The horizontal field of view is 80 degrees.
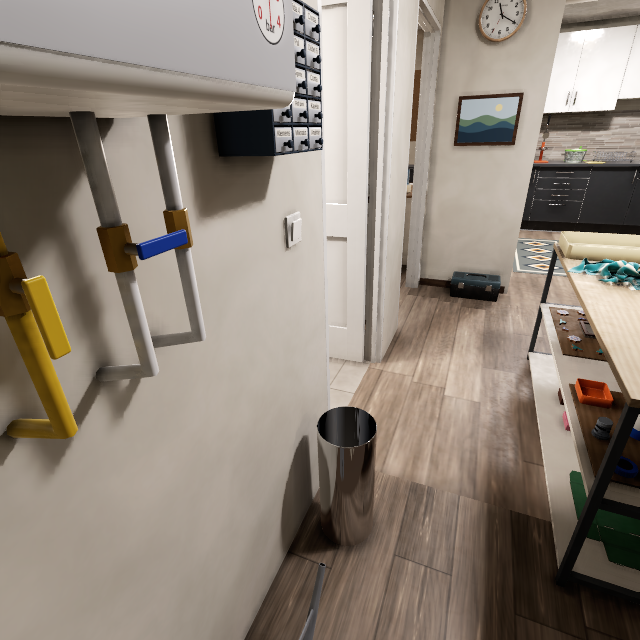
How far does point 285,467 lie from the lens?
124.7 cm

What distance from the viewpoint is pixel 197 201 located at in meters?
0.686

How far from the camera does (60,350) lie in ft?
1.121

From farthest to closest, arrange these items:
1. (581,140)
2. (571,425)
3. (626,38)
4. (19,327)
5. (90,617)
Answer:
(581,140) > (626,38) > (571,425) > (90,617) > (19,327)

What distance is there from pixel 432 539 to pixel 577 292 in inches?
43.69

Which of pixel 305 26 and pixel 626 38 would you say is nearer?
pixel 305 26

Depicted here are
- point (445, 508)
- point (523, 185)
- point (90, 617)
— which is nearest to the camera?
point (90, 617)

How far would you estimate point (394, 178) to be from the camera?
6.869 feet

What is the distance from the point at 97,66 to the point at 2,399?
1.323 feet

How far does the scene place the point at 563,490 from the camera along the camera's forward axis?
150.6cm

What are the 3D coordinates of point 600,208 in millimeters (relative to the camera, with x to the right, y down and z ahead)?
(3691, -1467, 5024)

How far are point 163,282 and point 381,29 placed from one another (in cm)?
174.2

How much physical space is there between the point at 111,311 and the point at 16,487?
0.798ft

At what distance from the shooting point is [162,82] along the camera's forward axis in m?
0.253

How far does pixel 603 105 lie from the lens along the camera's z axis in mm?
4770

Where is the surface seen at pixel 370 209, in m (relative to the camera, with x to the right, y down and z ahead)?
(0.276, -0.603, 2.085)

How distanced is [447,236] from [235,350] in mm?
3006

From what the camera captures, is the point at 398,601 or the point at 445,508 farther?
the point at 445,508

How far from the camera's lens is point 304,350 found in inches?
49.34

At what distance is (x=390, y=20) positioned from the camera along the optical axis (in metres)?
1.698

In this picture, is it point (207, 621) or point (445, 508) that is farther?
point (445, 508)

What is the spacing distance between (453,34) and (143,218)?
10.586ft

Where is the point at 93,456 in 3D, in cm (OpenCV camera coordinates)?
(-33.3, 20.0, 56.1)
